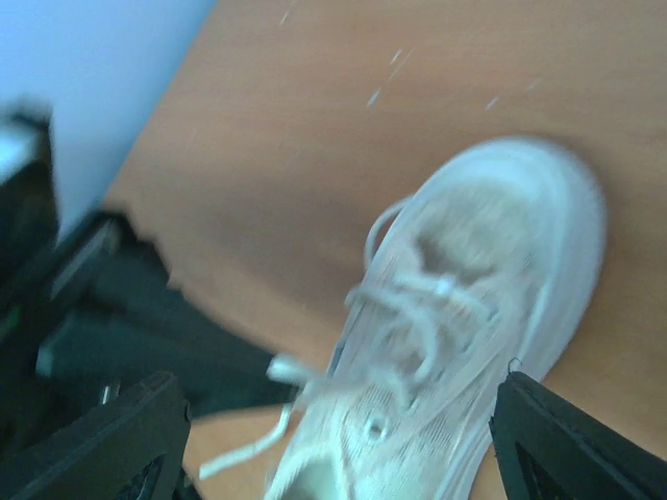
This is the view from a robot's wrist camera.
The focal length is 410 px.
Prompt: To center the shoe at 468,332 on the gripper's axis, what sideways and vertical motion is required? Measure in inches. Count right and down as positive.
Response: (2.0, 1.1)

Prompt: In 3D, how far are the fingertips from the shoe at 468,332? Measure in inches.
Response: 3.4

